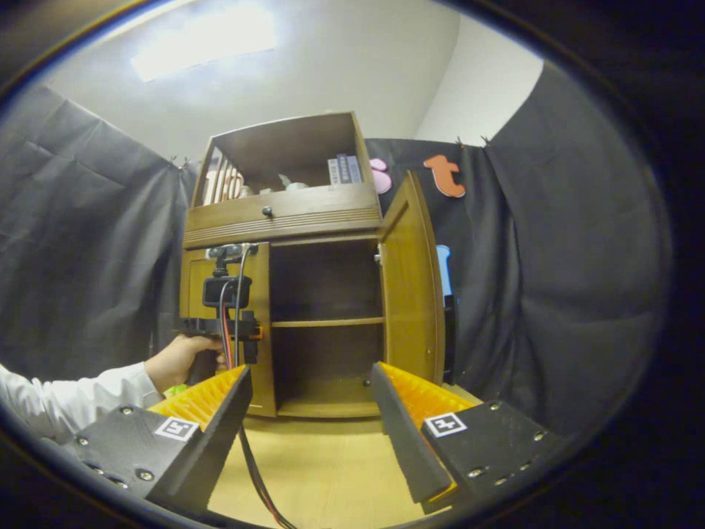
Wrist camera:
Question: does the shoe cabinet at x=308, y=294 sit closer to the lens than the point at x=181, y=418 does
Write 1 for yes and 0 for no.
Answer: 0

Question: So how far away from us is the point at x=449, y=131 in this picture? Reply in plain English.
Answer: From the lens, the point at x=449, y=131 is about 1467 mm away.

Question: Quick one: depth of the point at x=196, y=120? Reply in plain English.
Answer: From the look of it, the point at x=196, y=120 is 1366 mm from the camera.

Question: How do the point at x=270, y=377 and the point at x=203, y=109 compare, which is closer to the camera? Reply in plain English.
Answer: When the point at x=270, y=377 and the point at x=203, y=109 are compared by distance to the camera, the closer is the point at x=270, y=377.

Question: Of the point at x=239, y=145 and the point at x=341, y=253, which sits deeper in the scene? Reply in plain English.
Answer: Comparing how far the point at x=239, y=145 and the point at x=341, y=253 are from the camera, the farther is the point at x=239, y=145.

